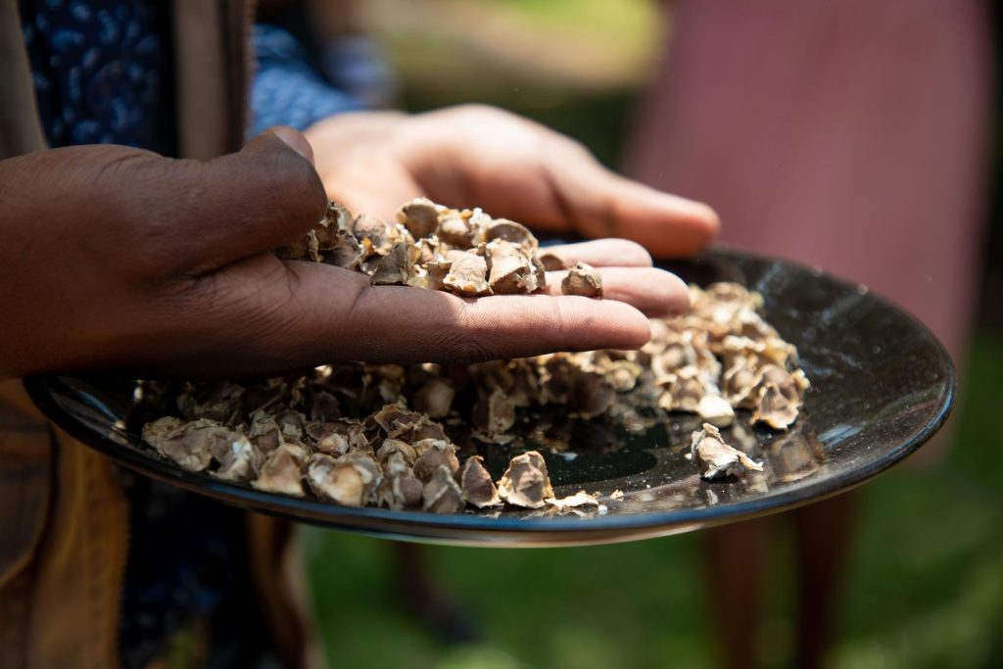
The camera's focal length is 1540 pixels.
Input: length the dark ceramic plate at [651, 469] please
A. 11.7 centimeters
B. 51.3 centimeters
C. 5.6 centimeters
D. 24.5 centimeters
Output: D.
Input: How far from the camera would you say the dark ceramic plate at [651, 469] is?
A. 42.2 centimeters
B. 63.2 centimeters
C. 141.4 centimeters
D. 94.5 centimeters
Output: A.
